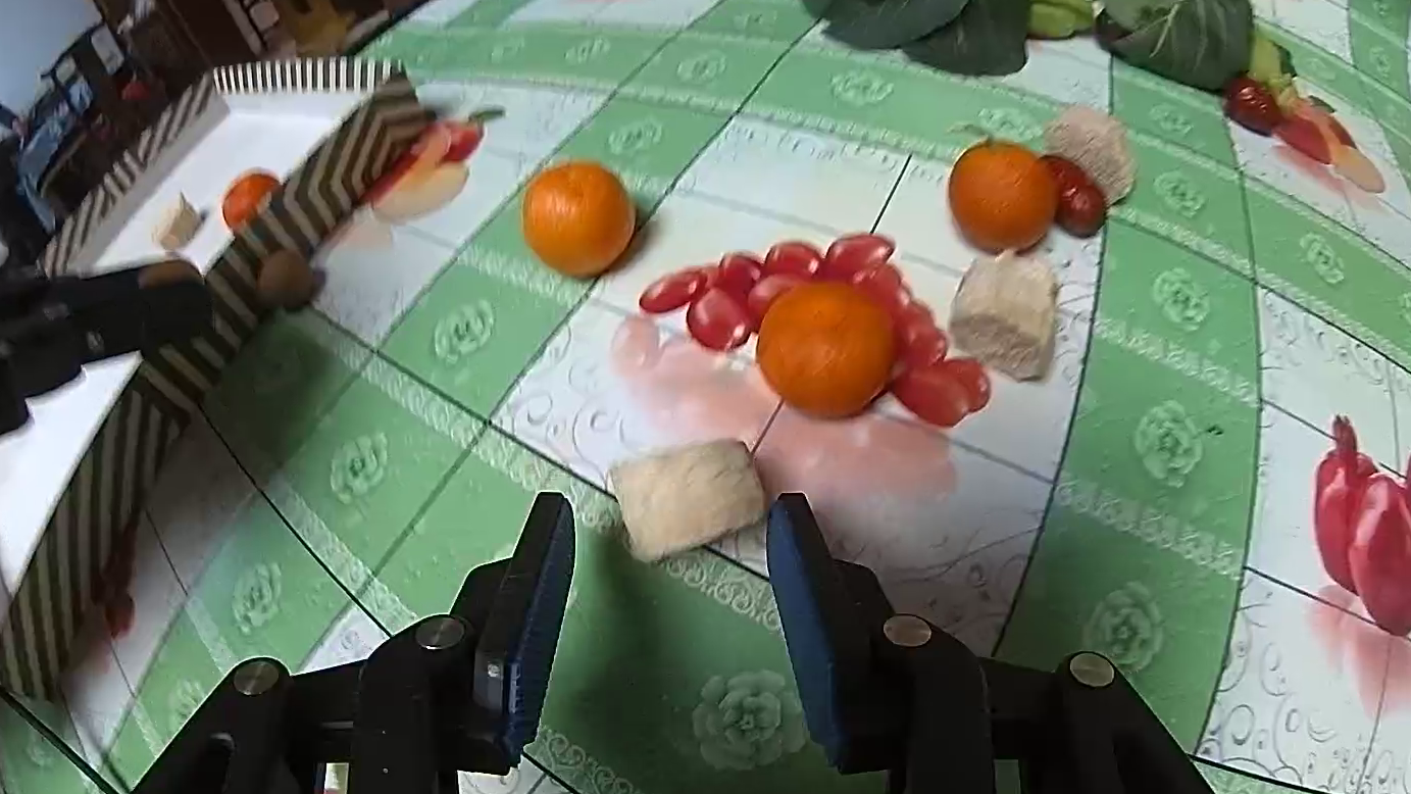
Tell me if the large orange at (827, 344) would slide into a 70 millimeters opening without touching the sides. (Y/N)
Y
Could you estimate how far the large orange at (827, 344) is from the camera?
approx. 0.131 meters
